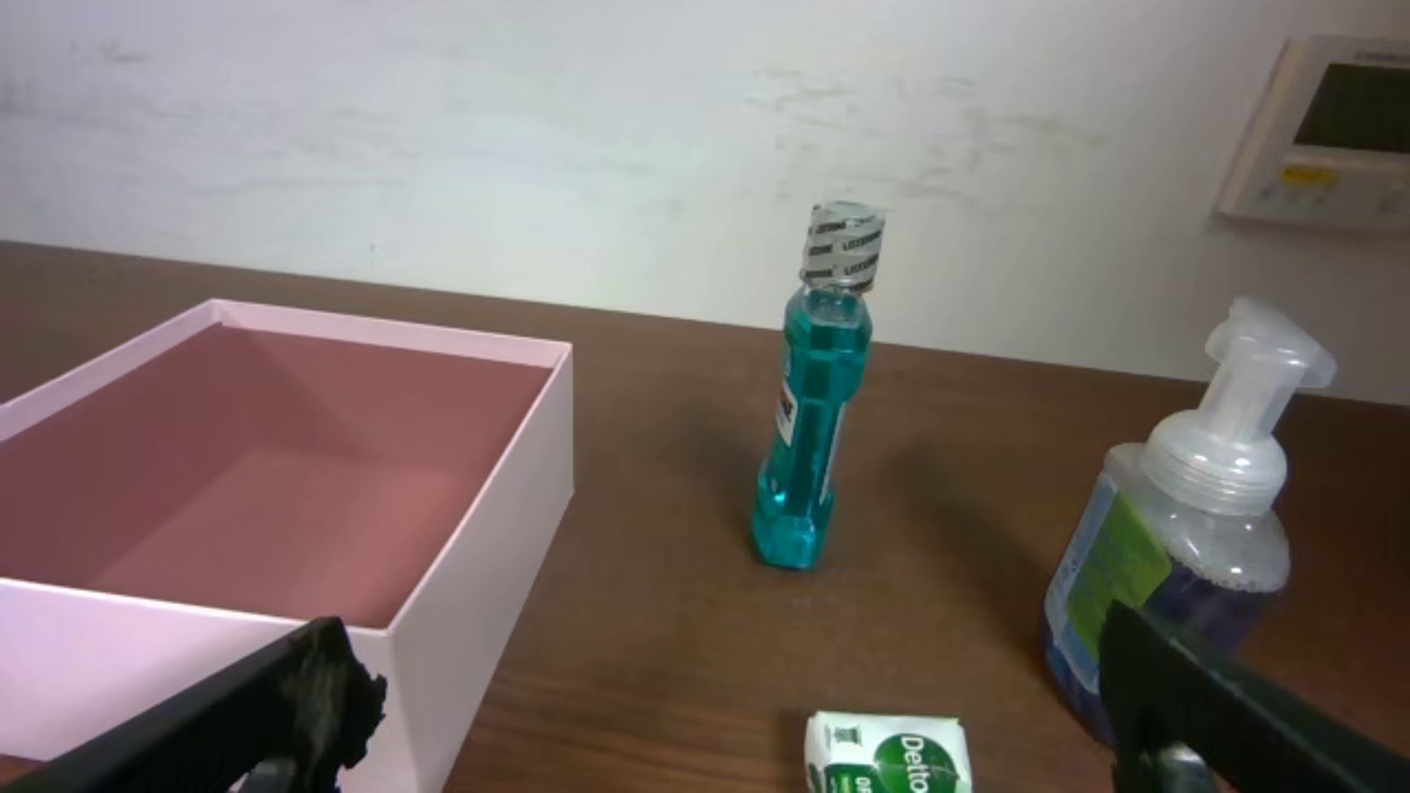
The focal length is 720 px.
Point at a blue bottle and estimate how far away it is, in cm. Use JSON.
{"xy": [814, 397], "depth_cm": 31.4}
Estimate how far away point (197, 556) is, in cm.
33.5
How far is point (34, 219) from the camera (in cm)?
65.5
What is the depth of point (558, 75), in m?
0.55
